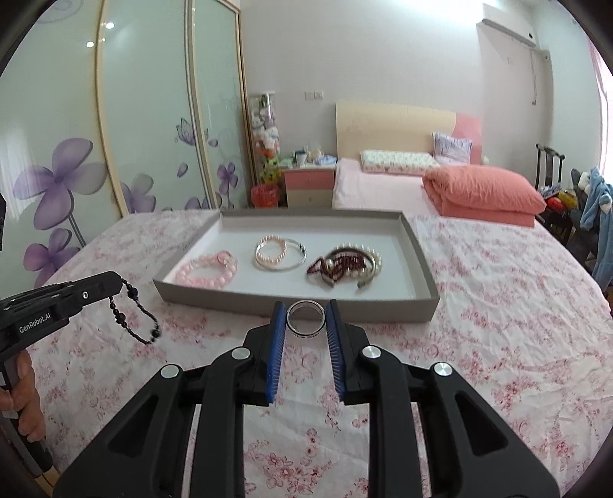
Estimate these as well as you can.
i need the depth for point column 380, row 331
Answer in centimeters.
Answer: It's 21.4 cm away.
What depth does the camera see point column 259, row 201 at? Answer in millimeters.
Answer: Around 2057 mm.
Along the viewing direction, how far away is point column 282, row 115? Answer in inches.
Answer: It's about 80.2 in away.
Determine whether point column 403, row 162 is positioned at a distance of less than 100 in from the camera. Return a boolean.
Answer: True
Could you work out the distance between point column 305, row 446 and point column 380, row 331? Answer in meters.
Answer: The distance is about 0.130 m.
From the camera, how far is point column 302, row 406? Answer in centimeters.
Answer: It's about 15.7 cm away.
